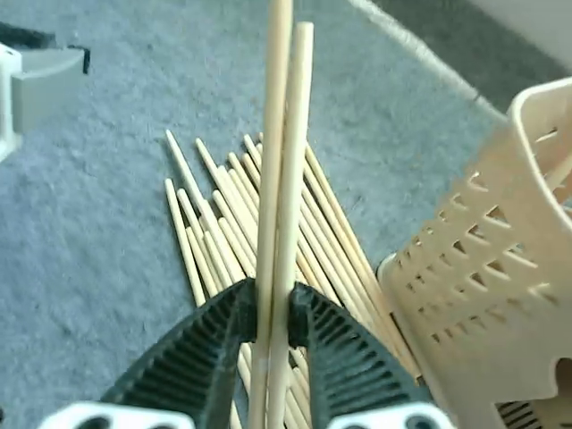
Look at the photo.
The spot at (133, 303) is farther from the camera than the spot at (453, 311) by 42 millimeters.
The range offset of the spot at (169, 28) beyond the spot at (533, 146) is 168 millimeters.
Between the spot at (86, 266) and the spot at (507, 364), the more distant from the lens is the spot at (86, 266).
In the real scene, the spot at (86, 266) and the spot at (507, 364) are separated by 233 millimeters, point to point.
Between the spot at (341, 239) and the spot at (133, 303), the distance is 137 millimeters.
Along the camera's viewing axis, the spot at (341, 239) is 275 millimeters out.
